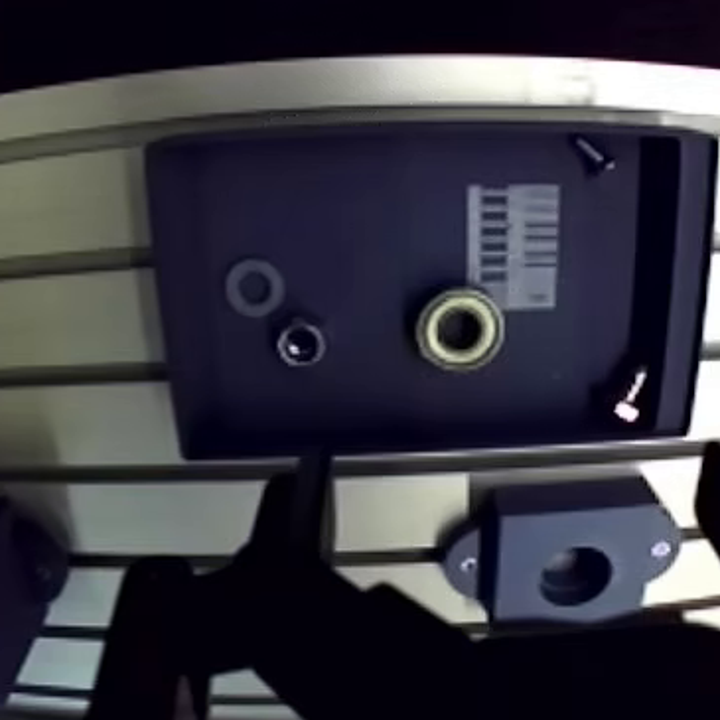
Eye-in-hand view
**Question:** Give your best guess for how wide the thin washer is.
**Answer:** 2.3 centimetres

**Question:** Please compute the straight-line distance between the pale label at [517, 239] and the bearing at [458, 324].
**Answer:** 4.1 centimetres

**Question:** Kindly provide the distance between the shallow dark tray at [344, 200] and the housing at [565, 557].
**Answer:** 20.2 centimetres

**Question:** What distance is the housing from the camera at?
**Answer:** 35.9 centimetres

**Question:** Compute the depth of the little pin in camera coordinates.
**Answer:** 30.3 centimetres

